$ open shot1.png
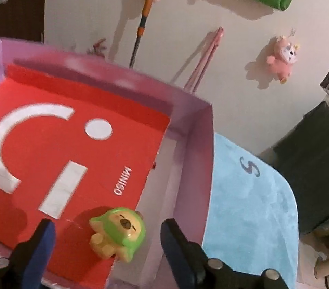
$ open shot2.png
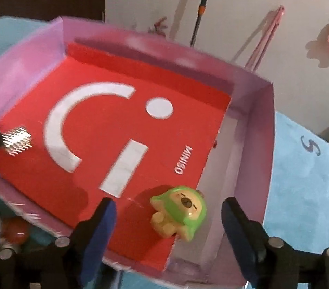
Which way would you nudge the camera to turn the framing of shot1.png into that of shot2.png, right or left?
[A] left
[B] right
A
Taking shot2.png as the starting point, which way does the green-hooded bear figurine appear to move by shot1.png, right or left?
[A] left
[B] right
A
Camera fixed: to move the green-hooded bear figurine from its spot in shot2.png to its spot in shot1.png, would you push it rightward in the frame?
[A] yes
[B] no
B
